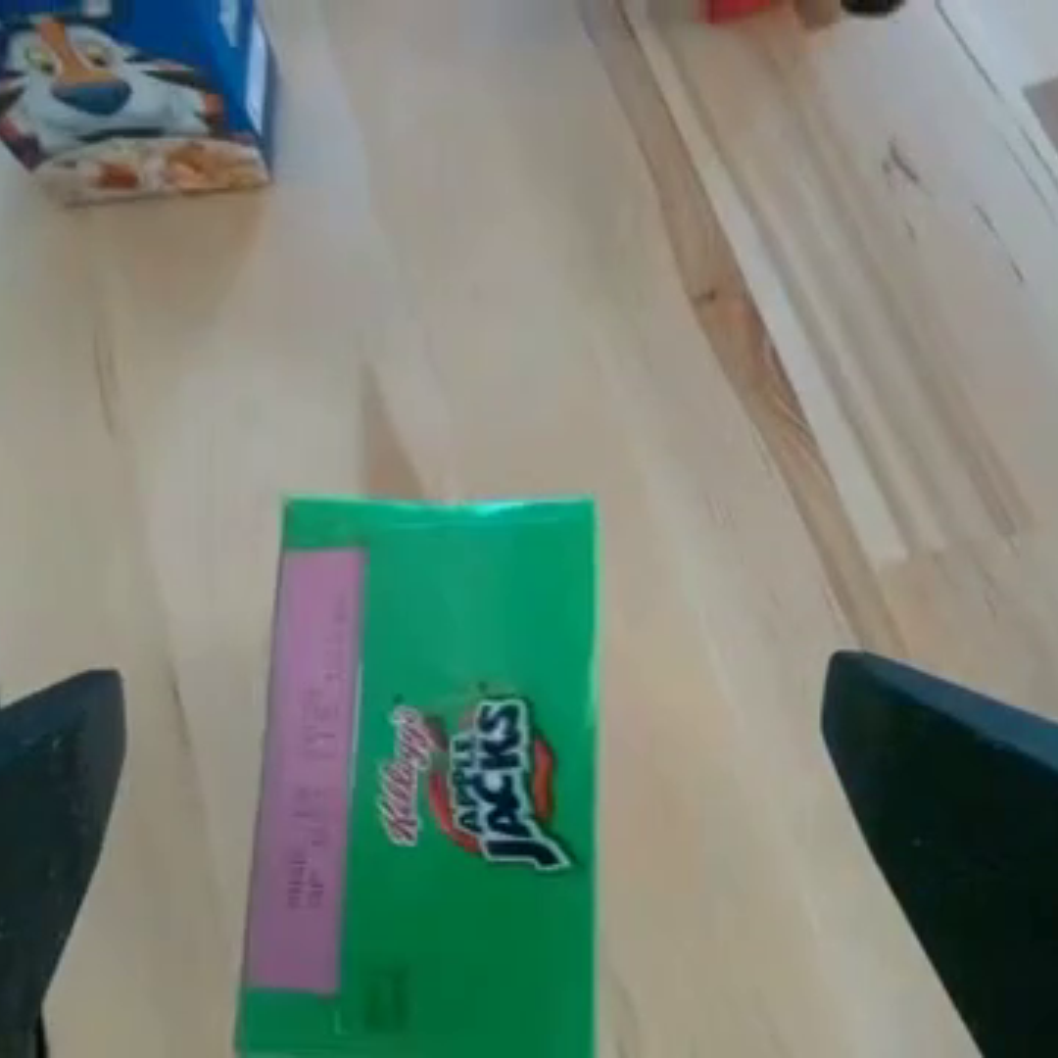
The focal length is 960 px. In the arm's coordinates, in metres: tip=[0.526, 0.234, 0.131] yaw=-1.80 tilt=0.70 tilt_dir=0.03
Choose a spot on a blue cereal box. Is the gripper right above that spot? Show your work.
Blue cereal box: at (119, 86)
Where the gripper would land: (489, 704)
Gap right in the picture: about -0.100 m
Gap up in the picture: about 0.174 m
Picture right, in the arm's axes = (cos(yaw), sin(yaw)) = (cos(-1.80), sin(-1.80)) = (-0.227, -0.974)
Picture up, in the arm's axes = (-sin(yaw), cos(yaw)) = (0.974, -0.227)
Move = gap right * picture right + gap up * picture up = -0.100 * (-0.227, -0.974) + 0.174 * (0.974, -0.227) = (0.192, 0.058) m
Target = tip + move = (0.526, 0.234) + (0.192, 0.058) = (0.718, 0.292) m
Length of the move = sqrt(0.192^2 + 0.058^2) = 0.201 m
Lined up (within 0.02 m)? 0.201 >= 0.02, so no
